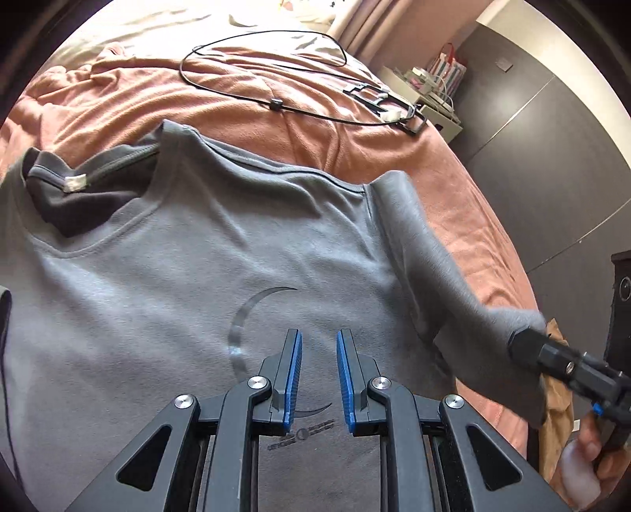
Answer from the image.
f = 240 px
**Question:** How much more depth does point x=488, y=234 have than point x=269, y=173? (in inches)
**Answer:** 5.2 inches

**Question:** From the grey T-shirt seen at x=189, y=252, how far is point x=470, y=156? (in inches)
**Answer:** 56.7 inches

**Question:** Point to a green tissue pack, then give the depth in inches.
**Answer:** not in the image

